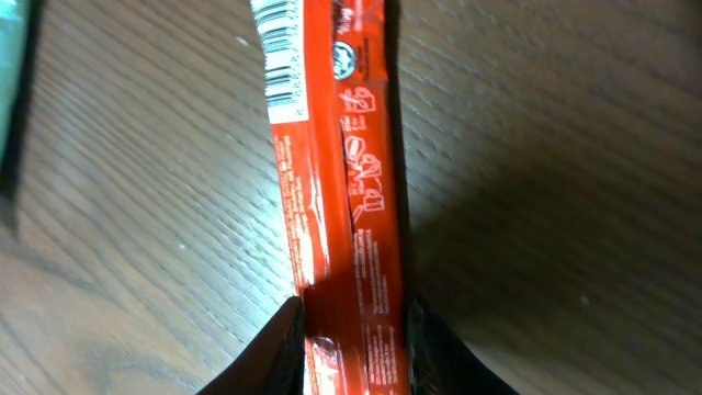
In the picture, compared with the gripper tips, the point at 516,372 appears lower.
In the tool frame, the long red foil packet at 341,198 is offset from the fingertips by 0.1 centimetres to the left, 3.8 centimetres up and 0.0 centimetres back.
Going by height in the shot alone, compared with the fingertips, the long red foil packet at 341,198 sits higher.
